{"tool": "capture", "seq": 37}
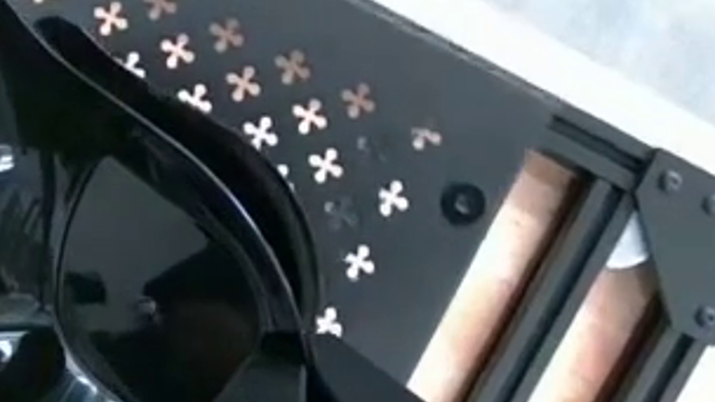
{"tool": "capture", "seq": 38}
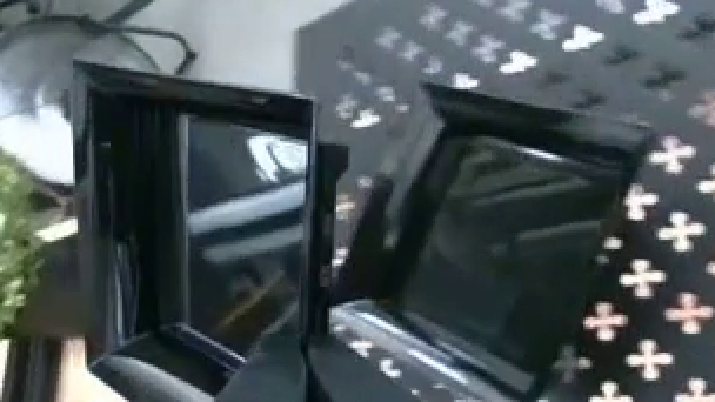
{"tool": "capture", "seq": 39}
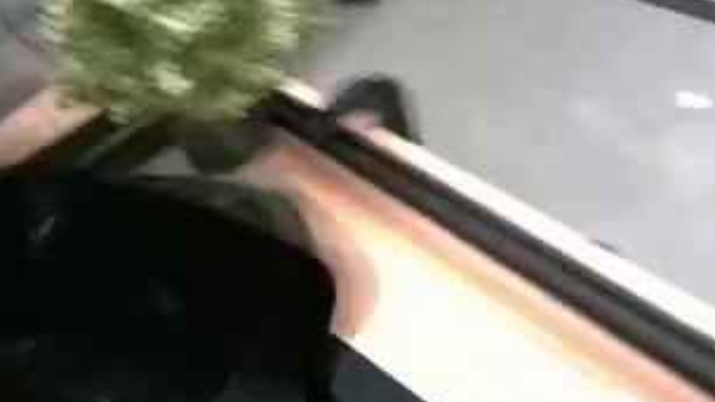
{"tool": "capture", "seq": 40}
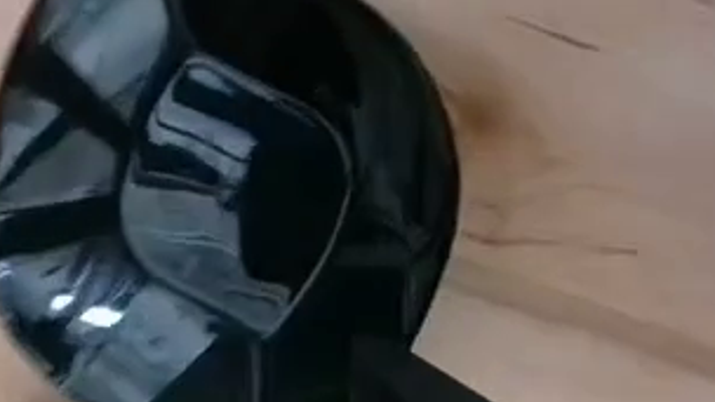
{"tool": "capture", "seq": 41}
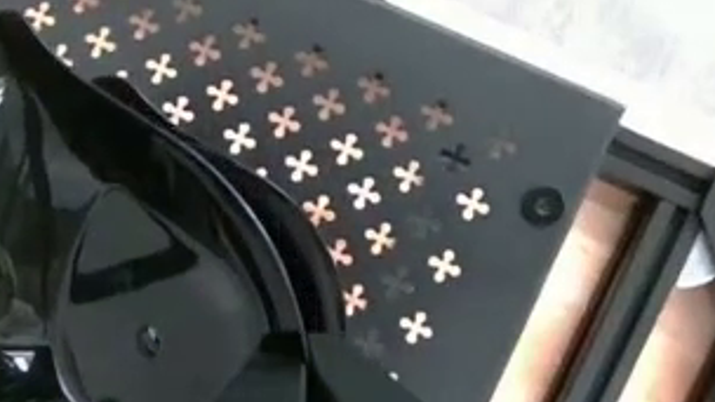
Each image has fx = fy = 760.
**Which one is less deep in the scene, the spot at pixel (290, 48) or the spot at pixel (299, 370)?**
the spot at pixel (299, 370)

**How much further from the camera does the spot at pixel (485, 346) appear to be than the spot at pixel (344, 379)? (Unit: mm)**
about 96 millimeters

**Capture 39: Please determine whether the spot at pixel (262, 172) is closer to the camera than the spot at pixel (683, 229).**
yes

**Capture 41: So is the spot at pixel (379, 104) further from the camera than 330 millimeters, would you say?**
no

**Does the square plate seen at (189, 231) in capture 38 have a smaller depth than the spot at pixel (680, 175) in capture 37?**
yes

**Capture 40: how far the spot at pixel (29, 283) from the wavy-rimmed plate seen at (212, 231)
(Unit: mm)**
about 36 millimeters

